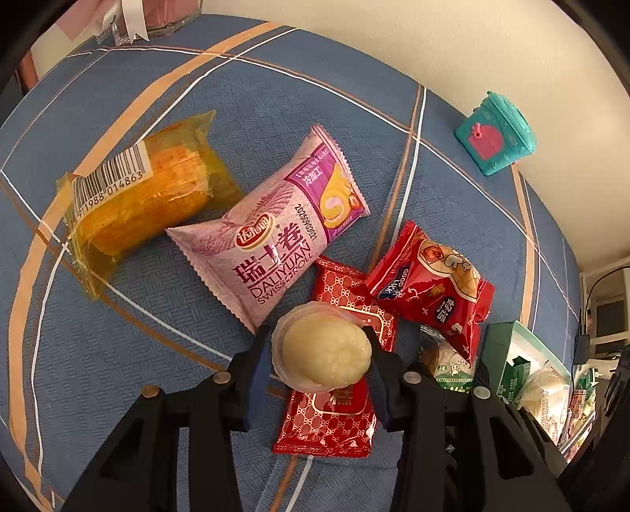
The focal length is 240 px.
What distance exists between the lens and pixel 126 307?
0.342ft

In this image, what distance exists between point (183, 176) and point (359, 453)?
18.1 cm

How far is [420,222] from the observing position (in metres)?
0.17

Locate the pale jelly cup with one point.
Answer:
(325, 351)

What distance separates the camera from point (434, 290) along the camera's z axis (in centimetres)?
11.5

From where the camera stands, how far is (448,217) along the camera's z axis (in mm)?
180

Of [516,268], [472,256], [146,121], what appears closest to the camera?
[146,121]

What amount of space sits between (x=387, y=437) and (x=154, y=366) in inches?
5.93

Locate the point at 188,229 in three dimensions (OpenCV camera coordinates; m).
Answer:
(-0.054, -0.018, 0.094)

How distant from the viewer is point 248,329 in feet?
0.40

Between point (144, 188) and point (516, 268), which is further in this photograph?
point (516, 268)

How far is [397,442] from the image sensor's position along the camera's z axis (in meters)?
0.13

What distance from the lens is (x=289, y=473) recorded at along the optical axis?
10.7 centimetres

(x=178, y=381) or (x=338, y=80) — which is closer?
(x=178, y=381)

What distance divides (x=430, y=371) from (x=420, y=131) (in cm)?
22.0

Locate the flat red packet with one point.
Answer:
(335, 413)

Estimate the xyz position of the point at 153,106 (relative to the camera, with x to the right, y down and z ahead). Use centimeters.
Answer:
(-13.1, -13.4, 13.0)

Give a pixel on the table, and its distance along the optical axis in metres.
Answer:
[117, 355], 0.096 metres

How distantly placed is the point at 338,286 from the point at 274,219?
54mm

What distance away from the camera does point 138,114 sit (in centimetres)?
12.6
